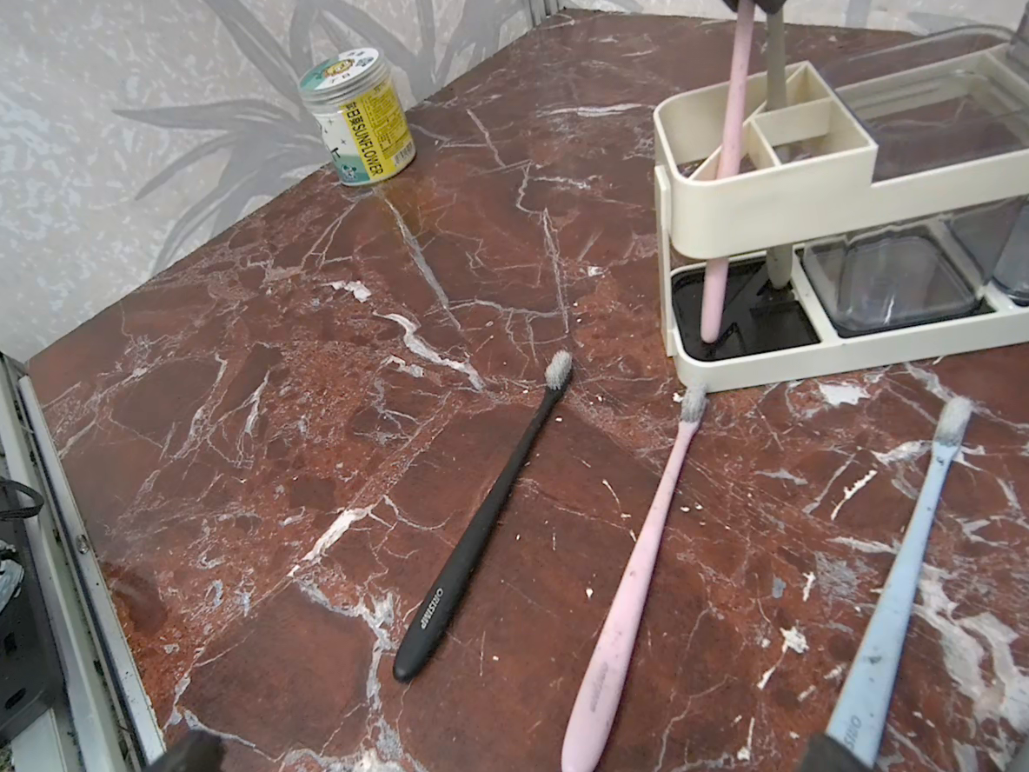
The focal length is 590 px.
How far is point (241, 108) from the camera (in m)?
0.609
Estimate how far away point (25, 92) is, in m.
0.501
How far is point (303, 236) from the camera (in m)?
0.537
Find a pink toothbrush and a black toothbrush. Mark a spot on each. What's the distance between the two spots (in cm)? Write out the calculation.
Pink toothbrush: at (611, 660), depth ≈ 23.6 cm
Black toothbrush: at (437, 608), depth ≈ 26.7 cm
Offset across the image ≈ 7.4 cm
Depth offset = 26.7 - 23.6 = 3.1 cm
Distance = sqrt(offset across the image^2 + depth offset^2) = sqrt(7.4^2 + 3.1^2) = 8.0 cm
